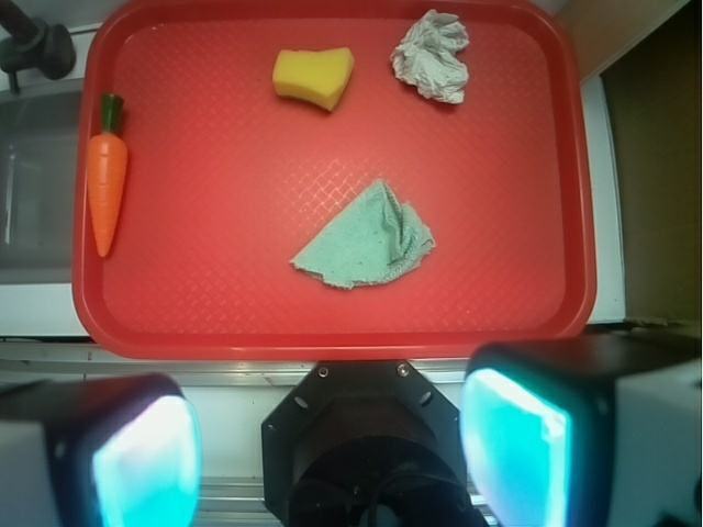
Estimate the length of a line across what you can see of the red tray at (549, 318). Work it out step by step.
True size ≈ 40.4 cm
Edge pixels: (77, 180), (588, 180)
Size in the image = 588 − 77 = 511 px
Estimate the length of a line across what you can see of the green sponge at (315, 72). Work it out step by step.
True size ≈ 5.6 cm
Edge pixels: (275, 60), (347, 82)
Size in the image = √((347 − 275)² + (82 − 60)²) = 75 px
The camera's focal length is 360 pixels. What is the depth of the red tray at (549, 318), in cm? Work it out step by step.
Depth = focal length × true size / size in the image = 360 × 40.4 / 511 = 28.5 cm
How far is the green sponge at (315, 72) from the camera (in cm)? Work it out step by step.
Depth = focal length × true size / size in the image = 360 × 5.6 / 75 = 26.9 cm
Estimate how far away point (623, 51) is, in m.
0.248
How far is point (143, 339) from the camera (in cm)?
27.5
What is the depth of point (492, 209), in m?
0.292
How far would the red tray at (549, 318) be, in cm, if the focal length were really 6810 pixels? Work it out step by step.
Depth = focal length × true size / size in the image = 6810 × 40.4 / 511 = 538.4 cm
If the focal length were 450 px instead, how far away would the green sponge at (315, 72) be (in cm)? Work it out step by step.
Depth = focal length × true size / size in the image = 450 × 5.6 / 75 = 33.6 cm
